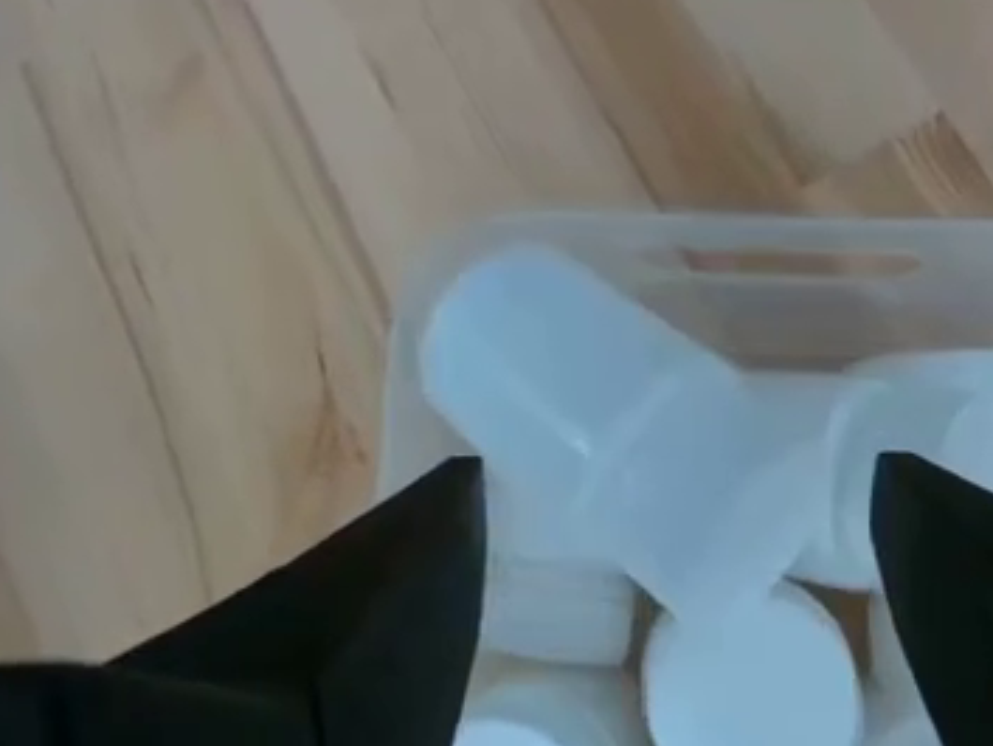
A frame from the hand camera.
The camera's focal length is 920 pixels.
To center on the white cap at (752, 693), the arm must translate right.
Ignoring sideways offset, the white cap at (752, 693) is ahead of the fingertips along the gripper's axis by 3 centimeters.
